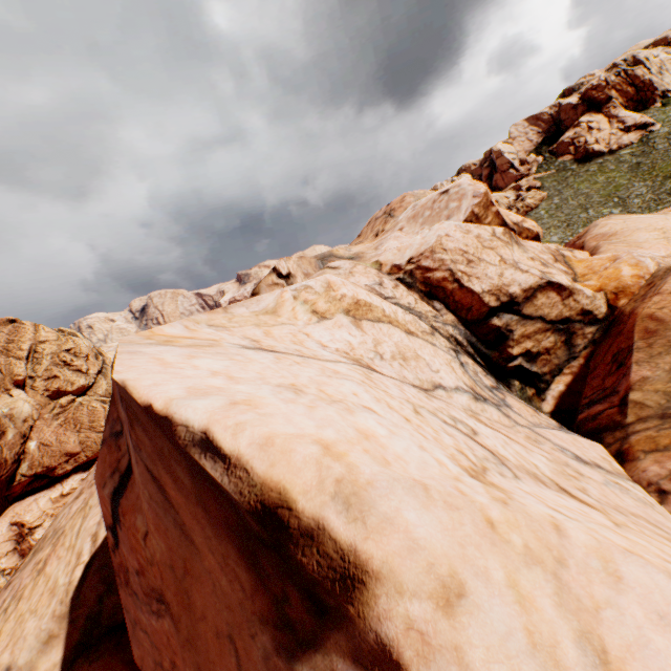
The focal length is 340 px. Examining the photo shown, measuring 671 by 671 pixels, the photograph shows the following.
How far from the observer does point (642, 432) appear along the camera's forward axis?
8.70 meters

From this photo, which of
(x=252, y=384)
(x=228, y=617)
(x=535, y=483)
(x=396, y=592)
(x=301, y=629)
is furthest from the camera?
(x=535, y=483)

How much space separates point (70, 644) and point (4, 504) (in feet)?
184

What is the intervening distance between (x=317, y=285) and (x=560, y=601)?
27.8 ft

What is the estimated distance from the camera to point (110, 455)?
539cm

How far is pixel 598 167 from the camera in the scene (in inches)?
2399

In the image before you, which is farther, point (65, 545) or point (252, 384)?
point (65, 545)

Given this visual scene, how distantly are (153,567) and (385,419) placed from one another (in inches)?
133

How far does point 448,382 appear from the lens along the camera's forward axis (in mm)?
9406

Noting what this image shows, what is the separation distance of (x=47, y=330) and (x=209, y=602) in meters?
65.9

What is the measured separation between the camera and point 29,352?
50125 mm

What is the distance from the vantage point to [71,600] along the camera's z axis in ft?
27.4

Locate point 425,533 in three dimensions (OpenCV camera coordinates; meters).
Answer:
(0.64, 1.42, 2.41)

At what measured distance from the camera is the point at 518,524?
297cm

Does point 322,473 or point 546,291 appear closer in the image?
point 322,473

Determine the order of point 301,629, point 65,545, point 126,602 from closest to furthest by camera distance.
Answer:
point 301,629 < point 126,602 < point 65,545

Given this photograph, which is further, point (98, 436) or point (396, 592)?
point (98, 436)

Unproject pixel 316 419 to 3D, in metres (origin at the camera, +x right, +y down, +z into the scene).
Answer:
(-0.19, 0.82, 3.26)

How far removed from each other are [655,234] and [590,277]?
9.33m

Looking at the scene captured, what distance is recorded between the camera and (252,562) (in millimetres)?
2652

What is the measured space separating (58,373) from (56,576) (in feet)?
181

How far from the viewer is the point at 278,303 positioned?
9062 millimetres

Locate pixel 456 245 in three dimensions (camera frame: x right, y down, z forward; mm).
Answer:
(5225, -3868, 14477)
